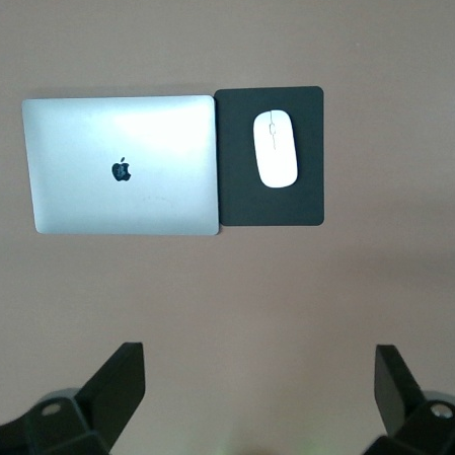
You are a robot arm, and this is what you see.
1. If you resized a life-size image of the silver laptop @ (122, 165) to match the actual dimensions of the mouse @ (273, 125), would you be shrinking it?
yes
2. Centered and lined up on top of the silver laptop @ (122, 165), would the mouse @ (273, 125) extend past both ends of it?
no
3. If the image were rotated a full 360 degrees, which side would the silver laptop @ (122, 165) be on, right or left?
left
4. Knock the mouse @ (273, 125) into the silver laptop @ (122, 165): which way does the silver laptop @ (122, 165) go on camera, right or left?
left
